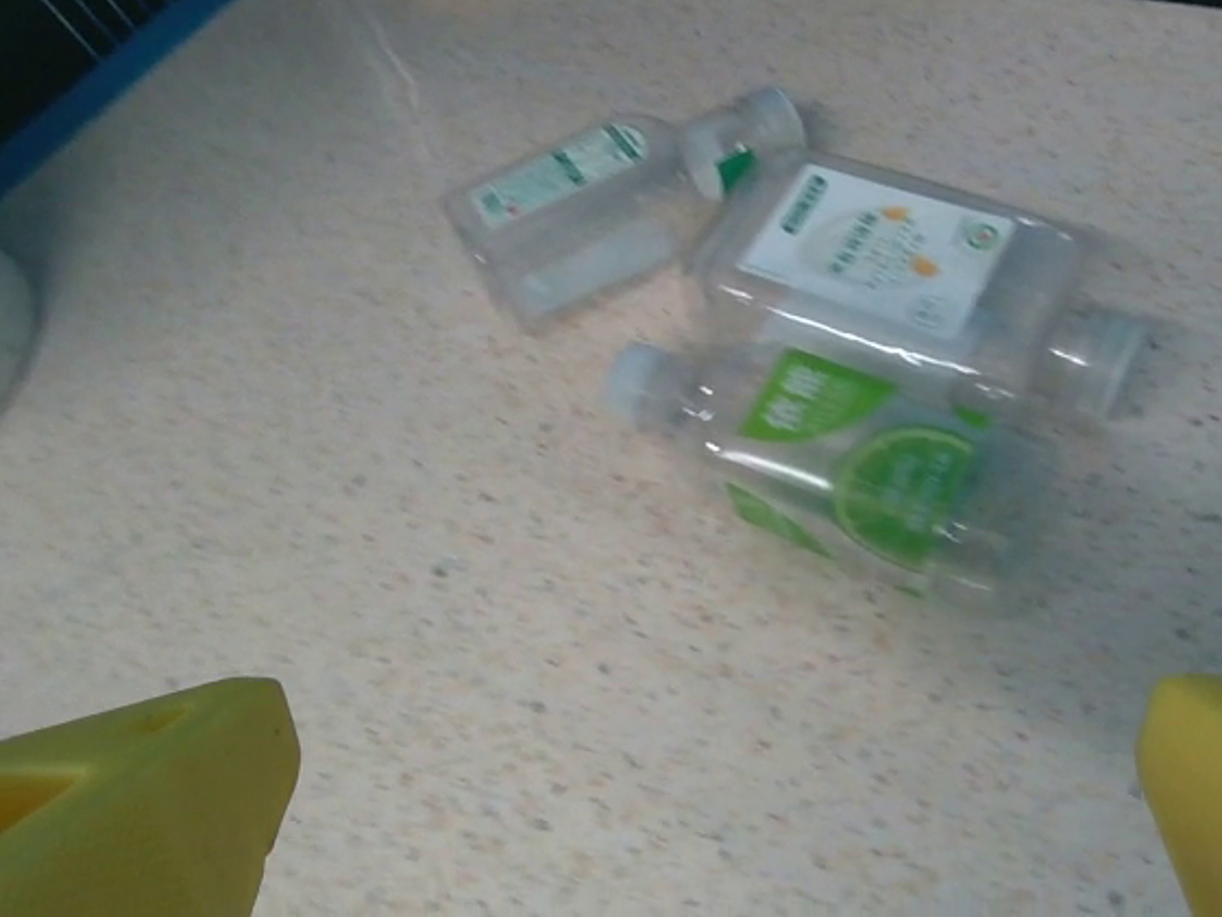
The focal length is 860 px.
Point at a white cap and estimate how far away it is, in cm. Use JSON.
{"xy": [632, 388], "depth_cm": 31.7}
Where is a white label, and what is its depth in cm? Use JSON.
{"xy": [859, 242], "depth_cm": 32.3}
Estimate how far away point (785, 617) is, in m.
0.302
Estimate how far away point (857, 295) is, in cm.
30.8
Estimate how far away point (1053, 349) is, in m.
0.287
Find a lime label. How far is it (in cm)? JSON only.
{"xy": [898, 482], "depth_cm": 26.0}
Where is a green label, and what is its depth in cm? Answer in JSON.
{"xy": [815, 395], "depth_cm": 28.4}
